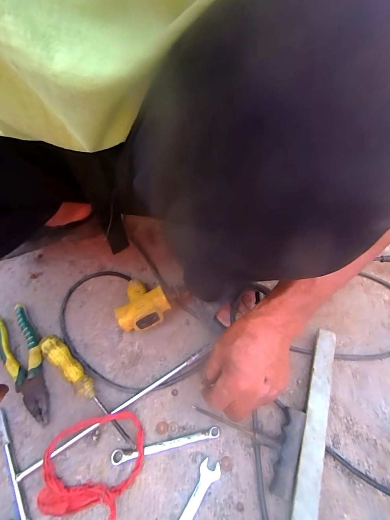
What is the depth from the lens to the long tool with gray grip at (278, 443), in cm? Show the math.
Edge pixels: (199, 407), (284, 500)
Real span across the view ≈ 16.4 cm
Span in the image = √((284 − 199)² + (500 − 407)²) = 126 px
Focal length ≈ 270 px
Distance from the camera = focal length × real span / span in the image = 270 × 16.4 / 126 = 35.1 cm
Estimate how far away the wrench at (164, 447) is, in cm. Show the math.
Edge pixels: (110, 459), (219, 429)
Real span across the view ≈ 14.5 cm
Span in the image = √((219 − 110)² + (459 − 429)²) = 113 px
Distance from the camera = focal length × real span / span in the image = 270 × 14.5 / 113 = 34.6 cm
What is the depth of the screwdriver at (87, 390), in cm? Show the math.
Edge pixels: (40, 341), (133, 444)
Real span across the view ≈ 19.5 cm
Span in the image = √((133 − 40)² + (444 − 341)²) = 139 px
Distance from the camera = focal length × real span / span in the image = 270 × 19.5 / 139 = 37.9 cm
